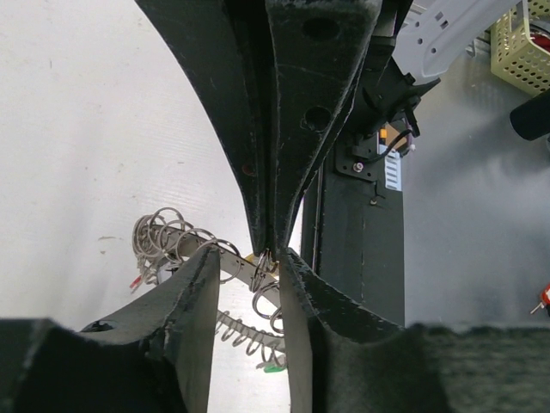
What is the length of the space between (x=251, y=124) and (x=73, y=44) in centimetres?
46.6

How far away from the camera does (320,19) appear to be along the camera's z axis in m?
0.08

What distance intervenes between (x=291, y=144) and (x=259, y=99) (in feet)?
0.06

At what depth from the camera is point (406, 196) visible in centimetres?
58.1

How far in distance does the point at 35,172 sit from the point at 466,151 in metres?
0.66

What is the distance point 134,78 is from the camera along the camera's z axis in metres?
0.48

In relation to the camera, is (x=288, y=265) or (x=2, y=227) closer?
(x=288, y=265)

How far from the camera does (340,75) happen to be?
0.09 metres

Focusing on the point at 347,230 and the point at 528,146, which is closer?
the point at 347,230

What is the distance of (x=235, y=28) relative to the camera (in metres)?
0.09

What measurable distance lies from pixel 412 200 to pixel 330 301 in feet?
1.74

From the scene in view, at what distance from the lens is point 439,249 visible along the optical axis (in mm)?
571

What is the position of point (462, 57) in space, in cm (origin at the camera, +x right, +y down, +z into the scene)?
(36.6, -29.1, 74.8)

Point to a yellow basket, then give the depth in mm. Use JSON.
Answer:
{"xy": [535, 42], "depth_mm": 743}

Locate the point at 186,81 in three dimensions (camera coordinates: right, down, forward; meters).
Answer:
(-0.121, -0.171, 0.504)

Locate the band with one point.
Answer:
(167, 237)

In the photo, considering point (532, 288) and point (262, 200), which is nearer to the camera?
point (262, 200)

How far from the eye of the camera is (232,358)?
41.1 cm

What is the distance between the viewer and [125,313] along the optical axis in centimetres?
8.0
